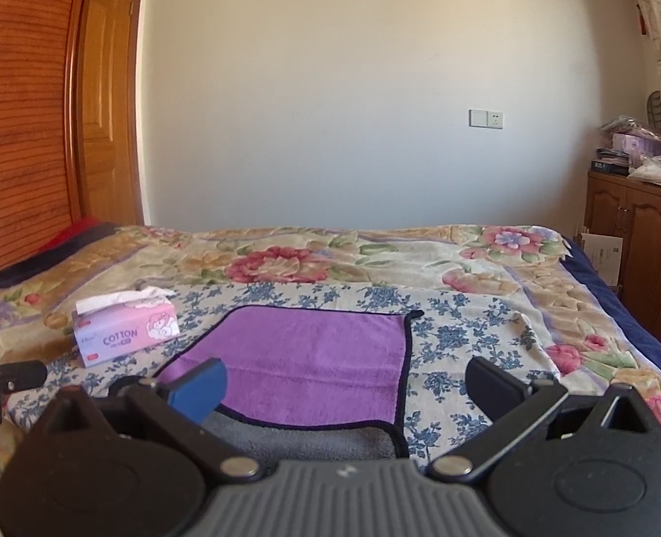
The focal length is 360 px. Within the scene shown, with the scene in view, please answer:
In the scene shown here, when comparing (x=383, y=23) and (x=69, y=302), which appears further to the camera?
(x=383, y=23)

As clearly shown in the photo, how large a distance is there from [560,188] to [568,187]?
4.8 cm

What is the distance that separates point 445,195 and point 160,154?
1.593 metres

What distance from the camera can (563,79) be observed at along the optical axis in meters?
1.347

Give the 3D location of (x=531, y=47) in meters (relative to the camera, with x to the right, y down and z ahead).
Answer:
(0.971, -1.099, 1.334)

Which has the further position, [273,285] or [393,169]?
[393,169]

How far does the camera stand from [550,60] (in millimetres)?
1331

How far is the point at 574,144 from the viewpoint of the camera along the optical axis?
1441 millimetres

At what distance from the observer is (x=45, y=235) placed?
32.91 inches

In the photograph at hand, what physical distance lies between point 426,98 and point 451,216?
59.0 centimetres

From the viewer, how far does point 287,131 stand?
5.637 feet

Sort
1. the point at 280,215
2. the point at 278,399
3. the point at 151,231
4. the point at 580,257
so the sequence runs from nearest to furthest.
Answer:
the point at 278,399, the point at 580,257, the point at 151,231, the point at 280,215

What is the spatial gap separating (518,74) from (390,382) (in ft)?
5.593

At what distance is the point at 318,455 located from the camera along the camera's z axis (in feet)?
0.851

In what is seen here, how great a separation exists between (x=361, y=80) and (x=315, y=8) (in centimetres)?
47.5

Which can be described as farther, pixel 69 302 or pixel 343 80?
pixel 343 80

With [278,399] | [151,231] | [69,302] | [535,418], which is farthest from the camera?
[151,231]

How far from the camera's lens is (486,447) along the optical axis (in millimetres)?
59

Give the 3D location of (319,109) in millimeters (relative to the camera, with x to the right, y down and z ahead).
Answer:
(-58, -776, 1655)

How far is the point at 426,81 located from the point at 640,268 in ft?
4.162

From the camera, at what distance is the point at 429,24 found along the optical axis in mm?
1408

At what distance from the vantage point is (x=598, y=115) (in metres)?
1.352

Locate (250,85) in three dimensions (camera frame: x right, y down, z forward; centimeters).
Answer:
(-41.7, -94.1, 166.5)
